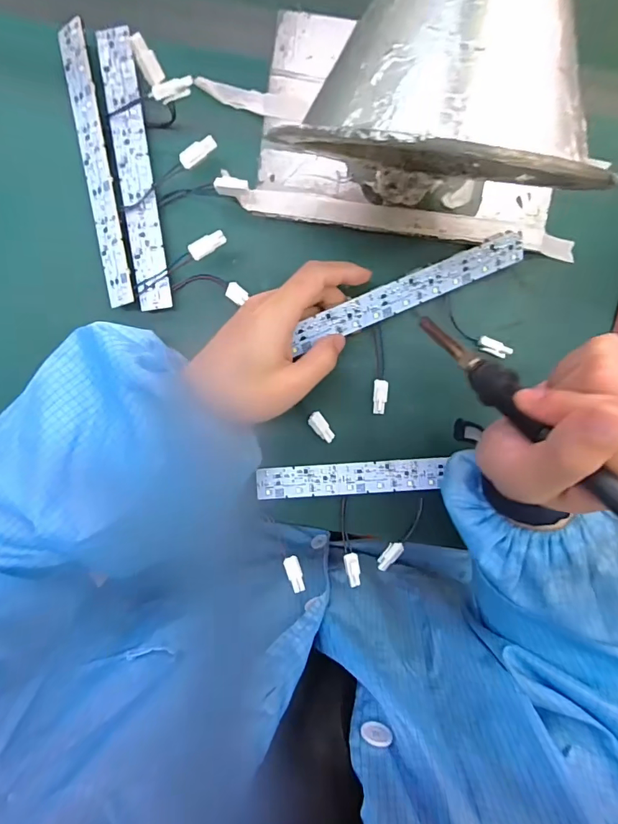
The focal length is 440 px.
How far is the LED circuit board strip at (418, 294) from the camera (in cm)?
32.0
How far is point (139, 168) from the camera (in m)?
0.319
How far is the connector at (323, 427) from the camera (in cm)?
34.6
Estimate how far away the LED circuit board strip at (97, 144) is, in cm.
31.6
